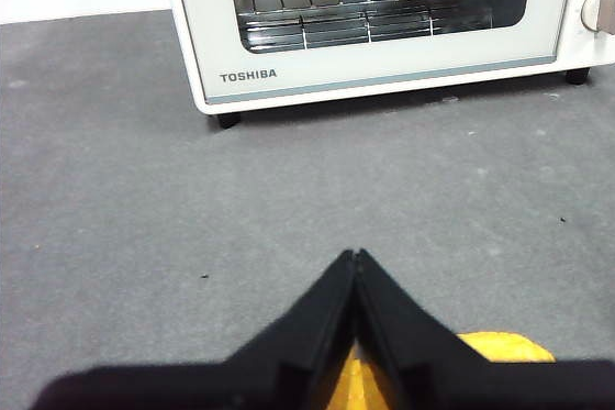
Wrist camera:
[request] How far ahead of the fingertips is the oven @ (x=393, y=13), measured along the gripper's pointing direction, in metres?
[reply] 0.288m
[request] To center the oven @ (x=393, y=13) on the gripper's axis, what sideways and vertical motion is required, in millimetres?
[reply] right: 29mm; up: 47mm
